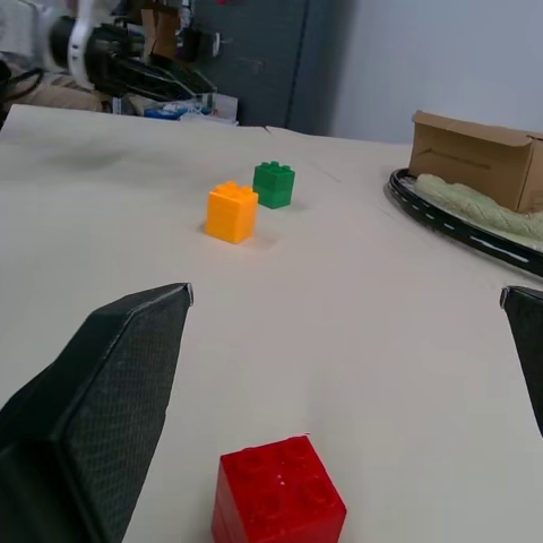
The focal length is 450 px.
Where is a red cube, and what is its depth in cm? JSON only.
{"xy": [279, 496], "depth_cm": 12.6}
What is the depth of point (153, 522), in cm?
14.8
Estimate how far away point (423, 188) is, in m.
0.520
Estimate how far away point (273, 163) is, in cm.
45.3
